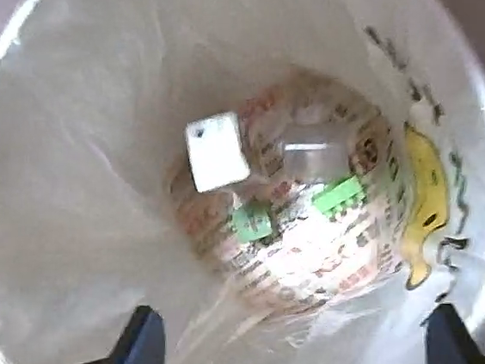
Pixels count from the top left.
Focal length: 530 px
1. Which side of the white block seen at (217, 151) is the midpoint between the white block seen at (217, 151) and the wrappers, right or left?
right
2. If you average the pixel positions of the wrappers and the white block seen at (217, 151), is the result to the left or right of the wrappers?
left
